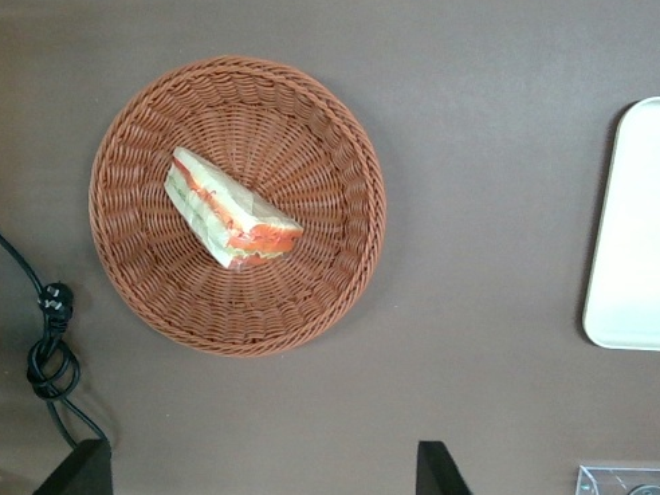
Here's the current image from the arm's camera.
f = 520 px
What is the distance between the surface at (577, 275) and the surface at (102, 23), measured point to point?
56.6cm.
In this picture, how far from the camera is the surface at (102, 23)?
53.1cm.
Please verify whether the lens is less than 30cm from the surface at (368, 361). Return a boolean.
False
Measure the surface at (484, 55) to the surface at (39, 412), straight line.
64.4cm.
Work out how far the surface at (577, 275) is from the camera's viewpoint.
57.8cm.
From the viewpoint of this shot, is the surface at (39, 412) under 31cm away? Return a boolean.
False
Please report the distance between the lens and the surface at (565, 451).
61.3cm.
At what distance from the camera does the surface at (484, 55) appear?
54.0cm.
